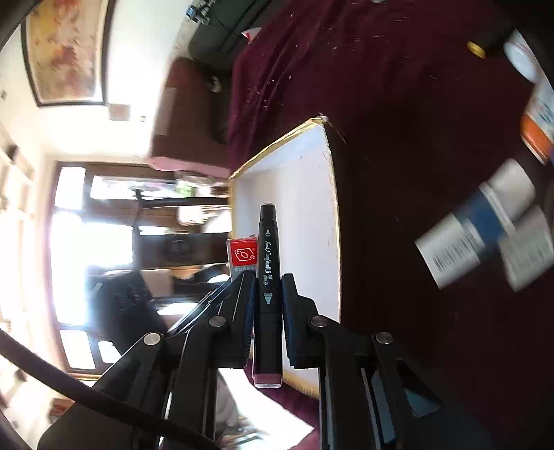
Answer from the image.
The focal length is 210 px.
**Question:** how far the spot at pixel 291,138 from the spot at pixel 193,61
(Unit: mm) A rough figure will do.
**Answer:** ~1425 millimetres.

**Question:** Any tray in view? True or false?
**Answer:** True.

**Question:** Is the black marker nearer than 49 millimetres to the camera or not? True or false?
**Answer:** False.

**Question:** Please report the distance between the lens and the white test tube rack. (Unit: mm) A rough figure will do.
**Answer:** No white test tube rack in view.

